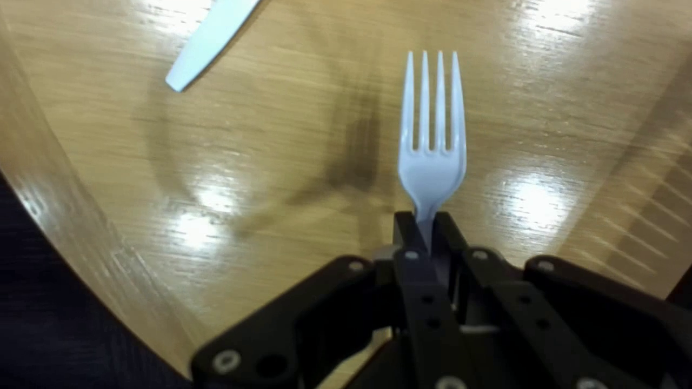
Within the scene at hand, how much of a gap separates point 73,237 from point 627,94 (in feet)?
0.879

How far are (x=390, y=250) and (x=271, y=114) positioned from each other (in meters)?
0.082

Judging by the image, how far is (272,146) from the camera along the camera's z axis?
0.181m

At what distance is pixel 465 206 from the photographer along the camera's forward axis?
197 millimetres

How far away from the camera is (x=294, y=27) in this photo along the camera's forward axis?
0.168 m

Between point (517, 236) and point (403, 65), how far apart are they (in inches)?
4.11

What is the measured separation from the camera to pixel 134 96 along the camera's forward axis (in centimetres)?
17.1

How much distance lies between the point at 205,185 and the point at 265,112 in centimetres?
4.4

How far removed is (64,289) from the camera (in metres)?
0.671

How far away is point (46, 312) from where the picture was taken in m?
0.675

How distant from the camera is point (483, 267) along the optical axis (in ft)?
0.397

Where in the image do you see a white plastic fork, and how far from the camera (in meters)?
(433,167), 0.162 meters

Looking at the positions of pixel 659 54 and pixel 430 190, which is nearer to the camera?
pixel 430 190

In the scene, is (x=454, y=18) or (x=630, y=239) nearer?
(x=454, y=18)

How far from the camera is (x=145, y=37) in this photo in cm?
16.5

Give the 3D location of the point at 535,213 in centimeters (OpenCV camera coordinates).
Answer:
(9.4, 0.9, 20.1)

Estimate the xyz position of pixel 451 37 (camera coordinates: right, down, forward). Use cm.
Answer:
(4.5, -7.0, 17.4)

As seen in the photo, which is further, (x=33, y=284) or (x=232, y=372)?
(x=33, y=284)
